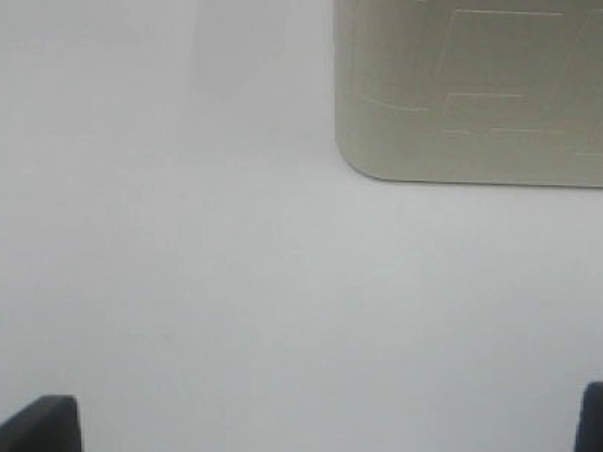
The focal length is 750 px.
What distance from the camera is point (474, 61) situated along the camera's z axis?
33.7 centimetres

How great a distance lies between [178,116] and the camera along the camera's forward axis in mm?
453

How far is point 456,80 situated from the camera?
0.348 m

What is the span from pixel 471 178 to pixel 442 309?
0.264 feet

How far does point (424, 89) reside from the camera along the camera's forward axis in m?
0.354

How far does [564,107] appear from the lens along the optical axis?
36.1cm

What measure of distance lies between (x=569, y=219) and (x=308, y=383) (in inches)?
6.89

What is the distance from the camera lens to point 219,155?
436 mm

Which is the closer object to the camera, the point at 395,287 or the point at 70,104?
the point at 395,287

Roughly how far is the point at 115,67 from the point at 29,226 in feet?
0.411

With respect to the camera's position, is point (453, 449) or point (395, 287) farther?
point (395, 287)

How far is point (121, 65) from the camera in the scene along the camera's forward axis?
476mm

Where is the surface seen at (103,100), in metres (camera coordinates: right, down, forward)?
(-0.118, -0.075, 0.459)

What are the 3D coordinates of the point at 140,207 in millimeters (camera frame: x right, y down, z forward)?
(-87, -10, 414)

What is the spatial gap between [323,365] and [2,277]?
16.8 centimetres

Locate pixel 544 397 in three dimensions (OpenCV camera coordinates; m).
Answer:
(0.115, 0.081, 0.353)

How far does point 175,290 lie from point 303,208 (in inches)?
3.29

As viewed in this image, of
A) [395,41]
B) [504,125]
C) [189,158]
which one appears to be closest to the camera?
[395,41]

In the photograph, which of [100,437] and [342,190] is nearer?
[100,437]

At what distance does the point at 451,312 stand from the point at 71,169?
0.733 ft

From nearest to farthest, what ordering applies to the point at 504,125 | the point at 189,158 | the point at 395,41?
the point at 395,41, the point at 504,125, the point at 189,158

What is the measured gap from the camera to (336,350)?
1.198 feet

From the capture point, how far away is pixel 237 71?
0.475 metres
